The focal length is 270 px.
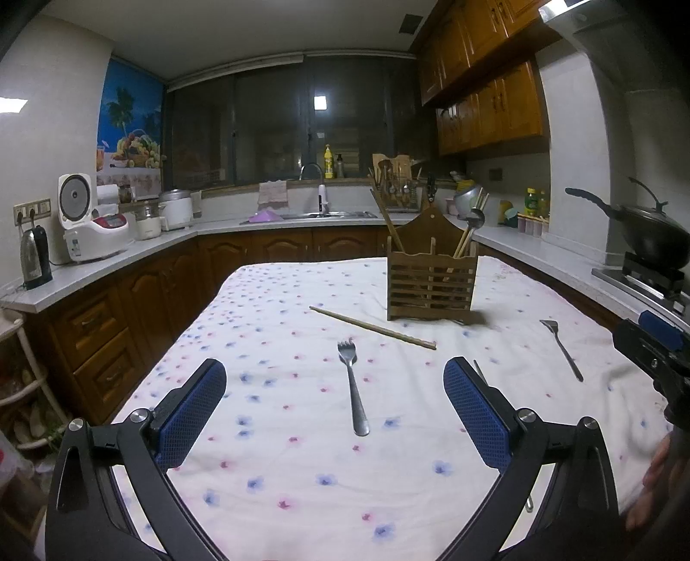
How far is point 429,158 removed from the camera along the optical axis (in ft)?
6.291

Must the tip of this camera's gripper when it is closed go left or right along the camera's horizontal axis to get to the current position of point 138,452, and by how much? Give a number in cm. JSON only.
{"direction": "left", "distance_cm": 5.1}

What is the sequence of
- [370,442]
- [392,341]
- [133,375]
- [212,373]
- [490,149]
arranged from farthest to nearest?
[490,149]
[133,375]
[392,341]
[370,442]
[212,373]

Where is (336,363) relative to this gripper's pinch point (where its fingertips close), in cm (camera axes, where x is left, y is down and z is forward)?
(-0.6, 6.7, 19.9)

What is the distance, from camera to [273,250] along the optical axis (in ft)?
4.863

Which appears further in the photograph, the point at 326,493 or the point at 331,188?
the point at 331,188

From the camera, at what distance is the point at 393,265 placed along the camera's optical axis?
1.344 ft

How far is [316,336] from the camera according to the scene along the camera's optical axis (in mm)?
395

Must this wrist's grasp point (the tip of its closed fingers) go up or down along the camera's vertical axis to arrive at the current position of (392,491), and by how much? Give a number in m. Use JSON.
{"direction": "down", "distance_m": 0.128}

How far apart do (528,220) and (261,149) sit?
196.6cm

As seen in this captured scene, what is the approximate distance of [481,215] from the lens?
1.254 ft

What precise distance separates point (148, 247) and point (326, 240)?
3.086 ft

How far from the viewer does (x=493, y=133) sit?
106.2 centimetres

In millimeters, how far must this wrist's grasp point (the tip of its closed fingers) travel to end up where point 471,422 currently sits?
76

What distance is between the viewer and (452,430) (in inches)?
8.27

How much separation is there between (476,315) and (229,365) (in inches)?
16.29

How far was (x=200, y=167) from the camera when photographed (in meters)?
1.975

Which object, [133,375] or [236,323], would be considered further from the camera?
[133,375]

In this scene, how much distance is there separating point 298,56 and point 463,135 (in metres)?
1.506

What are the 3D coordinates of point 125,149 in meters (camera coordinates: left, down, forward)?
(1.557, -1.008, 1.359)

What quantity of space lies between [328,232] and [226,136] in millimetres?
1392

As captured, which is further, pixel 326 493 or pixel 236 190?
pixel 236 190

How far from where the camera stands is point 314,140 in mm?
1925

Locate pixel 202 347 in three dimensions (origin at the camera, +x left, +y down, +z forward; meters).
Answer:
(0.195, 0.096, 0.362)

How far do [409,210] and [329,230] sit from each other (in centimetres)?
68.8

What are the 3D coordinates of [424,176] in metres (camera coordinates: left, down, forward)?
(-0.698, -0.810, 1.810)

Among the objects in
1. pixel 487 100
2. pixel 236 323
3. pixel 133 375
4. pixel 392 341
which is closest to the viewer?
pixel 392 341
